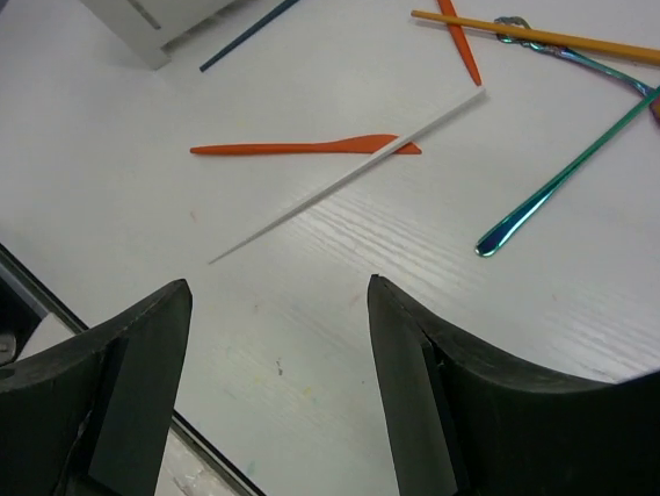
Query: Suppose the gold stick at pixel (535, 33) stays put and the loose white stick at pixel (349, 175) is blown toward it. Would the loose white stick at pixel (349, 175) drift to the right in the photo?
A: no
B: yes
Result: B
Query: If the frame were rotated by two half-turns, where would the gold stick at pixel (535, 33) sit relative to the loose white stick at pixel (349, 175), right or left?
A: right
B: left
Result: A
